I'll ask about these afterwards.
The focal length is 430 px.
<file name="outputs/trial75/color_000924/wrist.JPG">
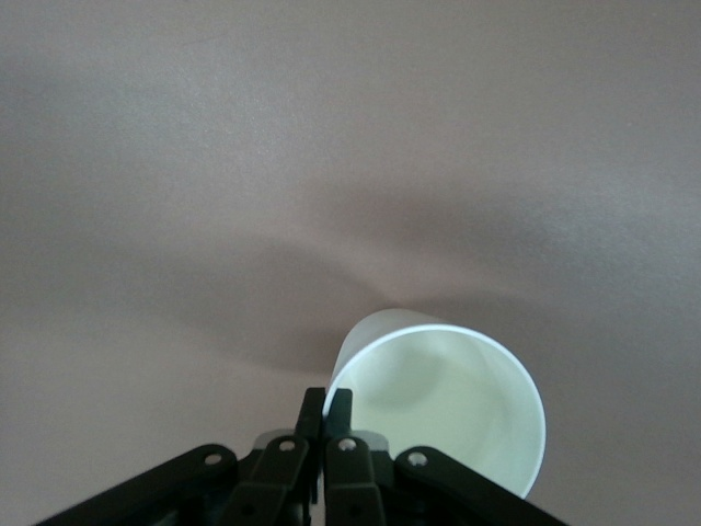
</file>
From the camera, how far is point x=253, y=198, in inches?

9.2 inches

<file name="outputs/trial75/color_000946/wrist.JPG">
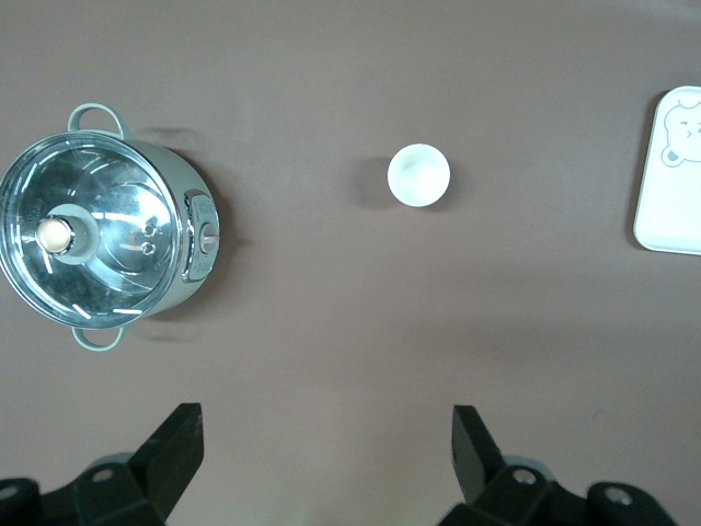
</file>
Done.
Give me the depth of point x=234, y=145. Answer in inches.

24.5 inches

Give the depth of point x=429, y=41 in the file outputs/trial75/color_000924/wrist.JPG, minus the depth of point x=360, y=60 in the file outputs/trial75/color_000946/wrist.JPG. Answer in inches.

-14.9 inches

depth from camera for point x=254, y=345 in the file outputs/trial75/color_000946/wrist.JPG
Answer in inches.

26.0 inches

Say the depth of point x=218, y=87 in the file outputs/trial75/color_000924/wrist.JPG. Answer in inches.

8.8 inches

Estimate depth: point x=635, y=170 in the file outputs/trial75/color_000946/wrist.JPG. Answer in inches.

23.2 inches

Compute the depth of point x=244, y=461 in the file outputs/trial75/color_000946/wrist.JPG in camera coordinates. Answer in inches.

27.1 inches

